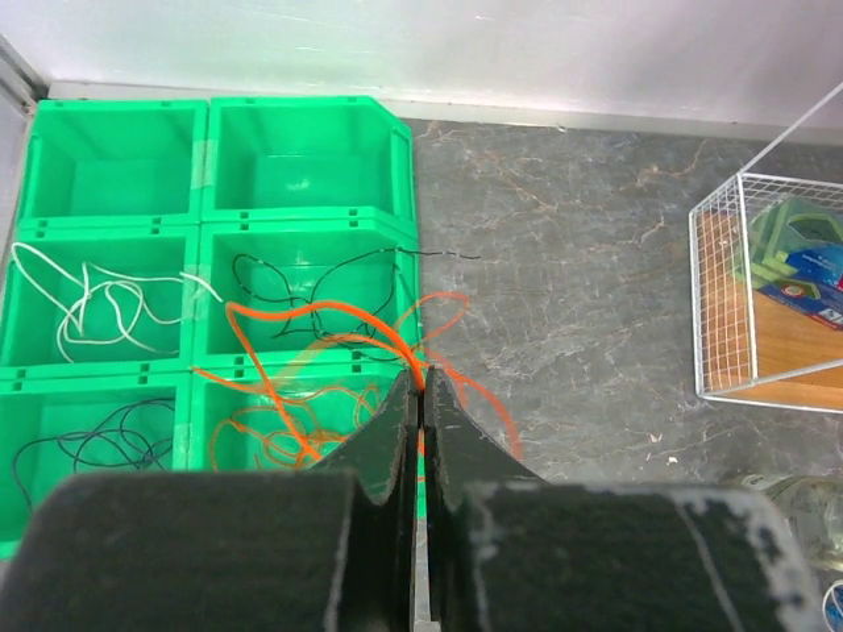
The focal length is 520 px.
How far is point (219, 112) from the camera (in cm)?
44.5
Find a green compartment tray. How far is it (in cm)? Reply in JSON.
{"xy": [329, 157], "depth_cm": 52.6}
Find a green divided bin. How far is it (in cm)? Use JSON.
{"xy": [115, 163], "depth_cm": 50.8}
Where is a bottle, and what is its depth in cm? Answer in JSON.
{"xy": [809, 500], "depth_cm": 36.5}
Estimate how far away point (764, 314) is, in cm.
50.9
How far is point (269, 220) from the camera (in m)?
0.423
